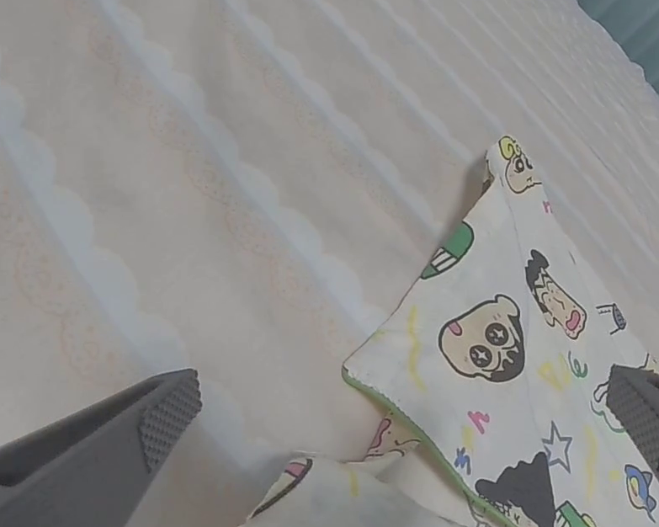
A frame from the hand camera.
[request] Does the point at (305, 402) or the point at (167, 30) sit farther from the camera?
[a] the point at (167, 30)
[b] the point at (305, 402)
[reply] a
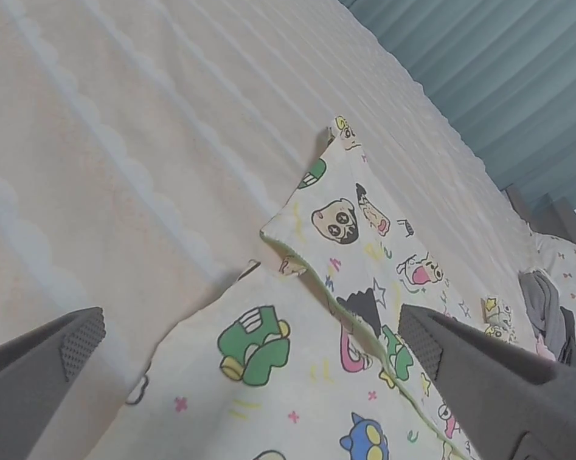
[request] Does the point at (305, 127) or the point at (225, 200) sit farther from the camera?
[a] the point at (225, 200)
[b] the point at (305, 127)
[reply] b
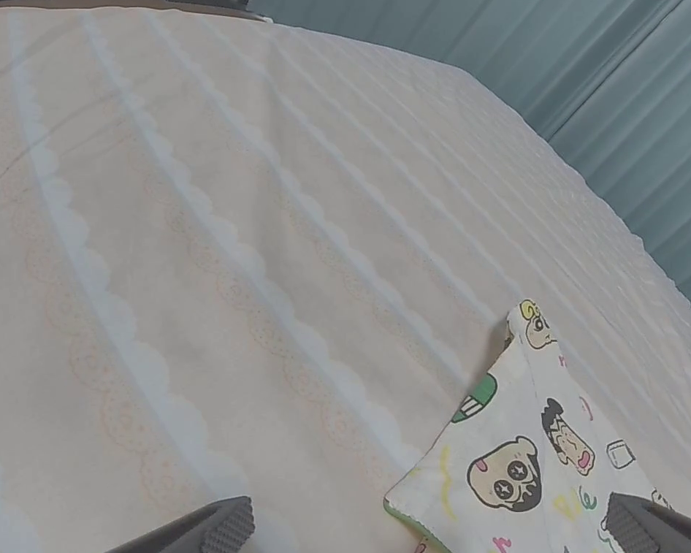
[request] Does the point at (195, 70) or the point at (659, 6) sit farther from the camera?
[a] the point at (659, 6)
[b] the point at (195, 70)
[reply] a
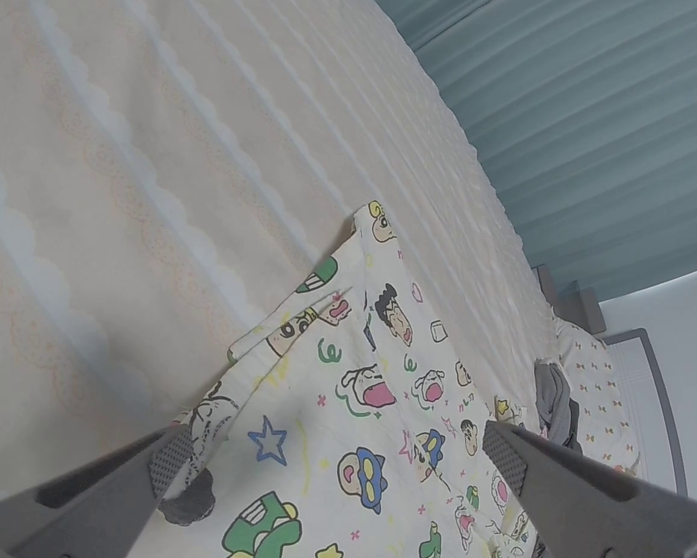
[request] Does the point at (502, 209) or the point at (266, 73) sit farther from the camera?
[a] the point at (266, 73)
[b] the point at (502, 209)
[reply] b
